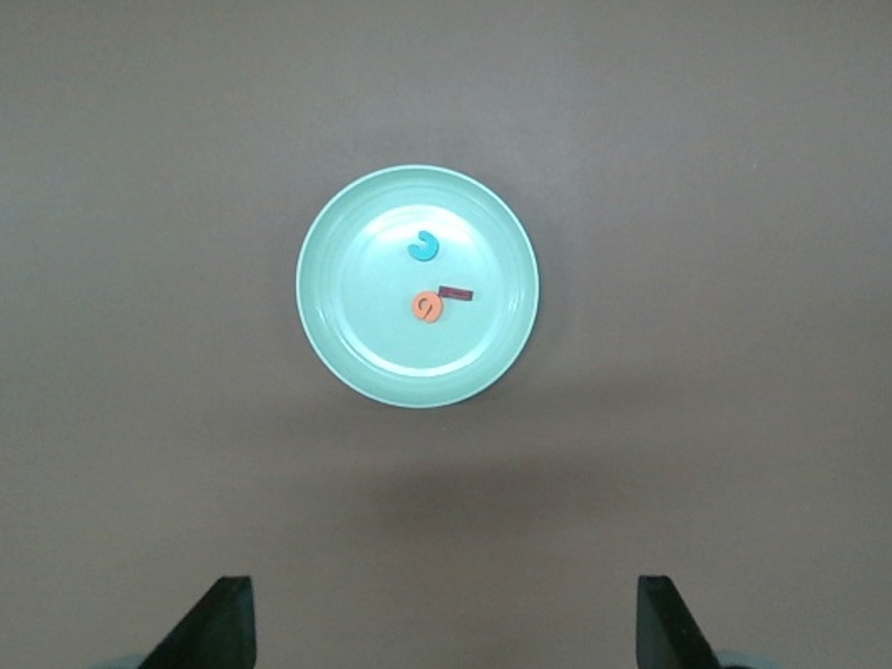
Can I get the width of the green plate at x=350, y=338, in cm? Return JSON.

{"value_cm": 19.7}

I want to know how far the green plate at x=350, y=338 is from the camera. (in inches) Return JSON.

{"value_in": 21.4}

